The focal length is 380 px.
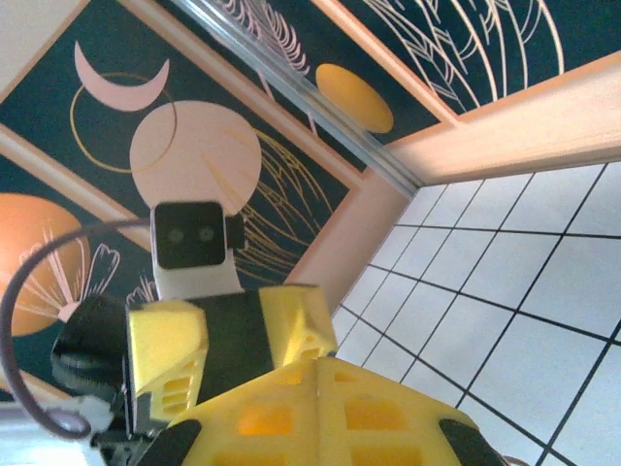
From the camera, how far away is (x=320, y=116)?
0.797m

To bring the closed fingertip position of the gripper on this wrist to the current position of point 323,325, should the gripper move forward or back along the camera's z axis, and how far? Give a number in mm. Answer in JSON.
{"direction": "forward", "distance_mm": 83}

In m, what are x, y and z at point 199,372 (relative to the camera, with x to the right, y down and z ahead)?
(-0.045, 0.055, 0.155)

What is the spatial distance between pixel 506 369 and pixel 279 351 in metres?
0.279

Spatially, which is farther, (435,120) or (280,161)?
(280,161)

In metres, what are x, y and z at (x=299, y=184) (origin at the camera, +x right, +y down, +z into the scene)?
(-0.023, -0.110, 0.811)

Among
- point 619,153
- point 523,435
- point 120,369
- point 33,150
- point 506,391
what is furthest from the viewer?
point 33,150

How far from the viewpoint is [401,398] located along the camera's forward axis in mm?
70

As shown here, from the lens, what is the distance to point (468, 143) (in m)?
0.608

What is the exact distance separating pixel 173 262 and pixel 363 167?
26.33 inches

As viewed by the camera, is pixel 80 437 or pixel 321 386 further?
pixel 80 437

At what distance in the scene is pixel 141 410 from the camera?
15.4 cm

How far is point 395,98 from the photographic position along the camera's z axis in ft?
2.069

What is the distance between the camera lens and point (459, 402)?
394 millimetres

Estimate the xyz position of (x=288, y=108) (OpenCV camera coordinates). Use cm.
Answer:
(-4.5, -26.7, 79.5)

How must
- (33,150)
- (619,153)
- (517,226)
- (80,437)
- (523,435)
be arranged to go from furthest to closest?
(33,150)
(517,226)
(619,153)
(523,435)
(80,437)

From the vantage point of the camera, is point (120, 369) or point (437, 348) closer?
point (120, 369)

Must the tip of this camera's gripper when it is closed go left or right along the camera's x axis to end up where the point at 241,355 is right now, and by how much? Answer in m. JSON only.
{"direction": "left", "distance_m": 0.038}

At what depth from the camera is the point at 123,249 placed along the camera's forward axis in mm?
734

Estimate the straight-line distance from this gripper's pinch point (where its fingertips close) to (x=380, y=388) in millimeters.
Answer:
23

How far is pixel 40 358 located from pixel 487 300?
774 millimetres

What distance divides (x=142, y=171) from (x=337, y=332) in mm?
483

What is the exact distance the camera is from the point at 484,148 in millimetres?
593

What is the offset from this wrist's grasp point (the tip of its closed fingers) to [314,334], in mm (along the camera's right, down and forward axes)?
(0, 8, 76)

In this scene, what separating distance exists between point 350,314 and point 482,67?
0.455 m

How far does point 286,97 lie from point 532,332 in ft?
2.057

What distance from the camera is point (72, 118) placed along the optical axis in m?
0.699
